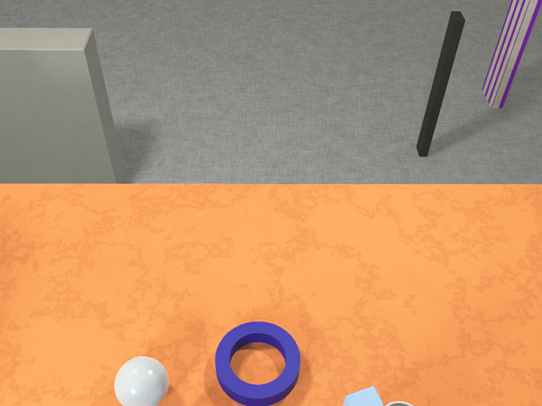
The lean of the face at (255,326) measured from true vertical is 90 deg.
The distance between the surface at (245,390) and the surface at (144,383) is 12.8 centimetres.
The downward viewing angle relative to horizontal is 45 deg.
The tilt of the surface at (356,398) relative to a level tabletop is 0 deg.
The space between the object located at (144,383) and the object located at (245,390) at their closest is 6.2 centimetres.
